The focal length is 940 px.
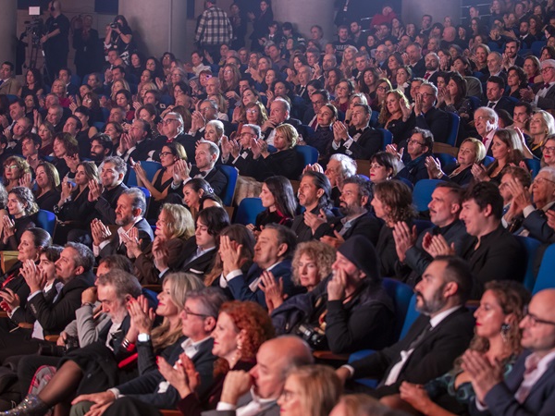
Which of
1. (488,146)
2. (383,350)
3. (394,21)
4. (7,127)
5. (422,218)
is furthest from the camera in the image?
(394,21)

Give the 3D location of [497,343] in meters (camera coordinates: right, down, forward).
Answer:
(0.74, 0.46, 3.17)

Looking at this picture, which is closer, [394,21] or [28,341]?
[28,341]

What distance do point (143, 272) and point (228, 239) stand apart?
89 cm

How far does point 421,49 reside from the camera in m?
11.3

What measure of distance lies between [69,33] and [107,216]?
309 inches

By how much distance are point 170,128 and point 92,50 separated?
523cm

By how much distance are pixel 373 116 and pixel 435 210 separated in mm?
3907

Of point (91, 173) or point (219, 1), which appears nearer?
point (91, 173)

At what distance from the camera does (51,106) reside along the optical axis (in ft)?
31.9

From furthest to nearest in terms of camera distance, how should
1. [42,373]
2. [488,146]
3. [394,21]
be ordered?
[394,21] > [488,146] > [42,373]

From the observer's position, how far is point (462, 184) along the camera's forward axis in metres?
5.80

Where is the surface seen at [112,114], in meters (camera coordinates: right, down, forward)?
(-1.62, -0.92, 9.25)

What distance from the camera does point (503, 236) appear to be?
13.5 ft

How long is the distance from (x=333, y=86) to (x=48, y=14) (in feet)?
19.7

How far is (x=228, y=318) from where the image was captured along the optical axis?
3576 mm

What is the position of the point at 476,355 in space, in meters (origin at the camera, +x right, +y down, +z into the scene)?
(0.63, 0.46, 2.96)

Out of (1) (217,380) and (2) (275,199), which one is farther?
(2) (275,199)

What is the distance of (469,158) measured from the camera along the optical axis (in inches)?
229

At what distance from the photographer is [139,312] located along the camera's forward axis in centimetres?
417

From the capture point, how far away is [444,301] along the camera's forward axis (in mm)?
3432

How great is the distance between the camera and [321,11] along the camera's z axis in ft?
45.2

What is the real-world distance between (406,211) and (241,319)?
1448 millimetres
